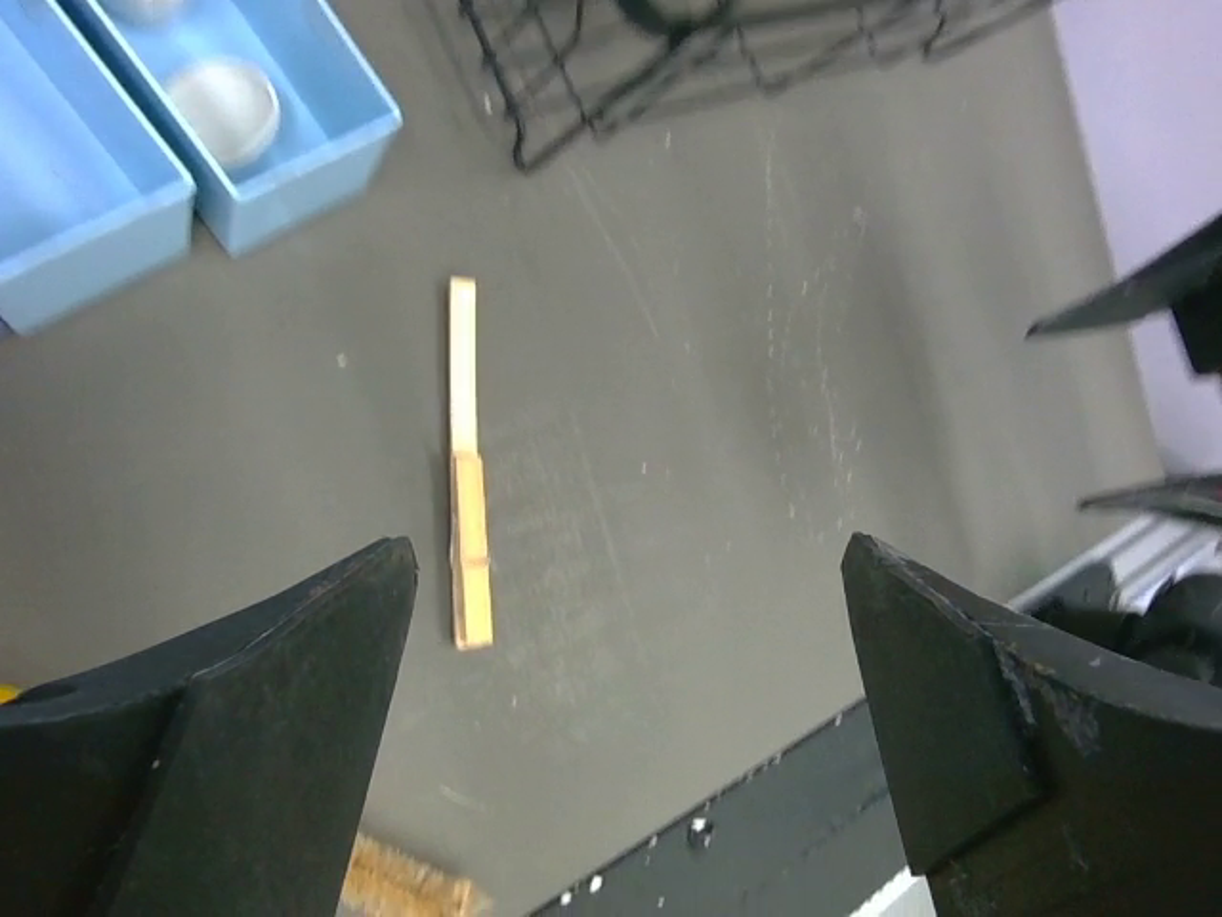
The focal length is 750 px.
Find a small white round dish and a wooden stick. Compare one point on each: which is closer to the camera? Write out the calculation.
Small white round dish: pixel (222, 96), depth ≈ 31.9 cm
Wooden stick: pixel (468, 511), depth ≈ 35.2 cm
Comparison: 31.9 < 35.2
Answer: small white round dish
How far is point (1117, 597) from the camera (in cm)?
64.5
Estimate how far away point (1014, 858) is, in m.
0.083
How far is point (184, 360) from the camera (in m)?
0.312
